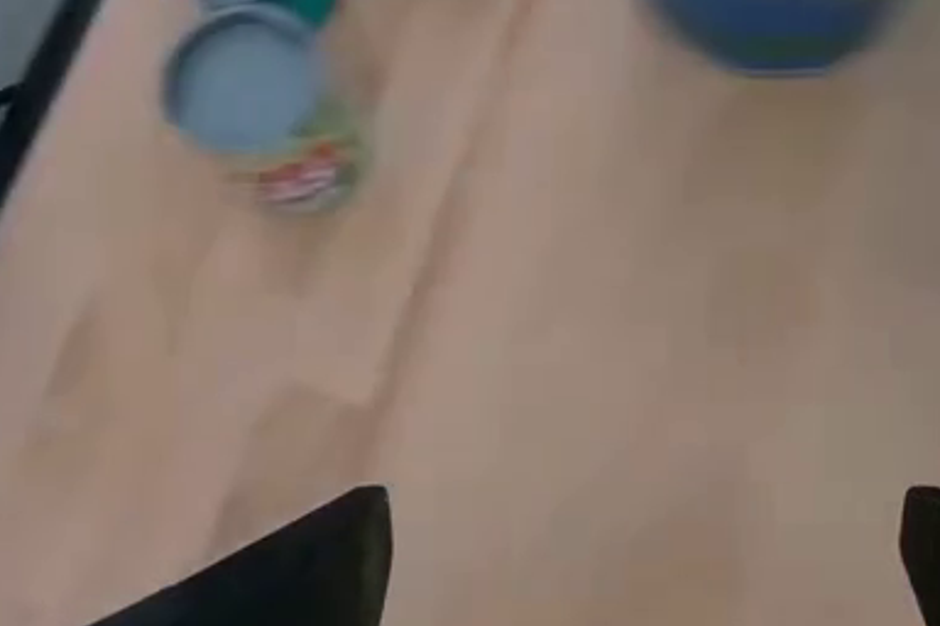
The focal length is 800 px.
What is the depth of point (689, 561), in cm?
16.0
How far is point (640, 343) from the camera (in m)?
0.17
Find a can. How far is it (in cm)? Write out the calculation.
Location: (255, 108)
Opposite edges: (226, 162), (319, 55)
Span in the image = √((319 - 226)² + (162 - 55)²) = 142 px
Physical span ≈ 5.4 cm
Distance = focal length · physical span / span in the image = 800 · 5.4 / 142 = 30.4 cm
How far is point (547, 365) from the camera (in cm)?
17.1
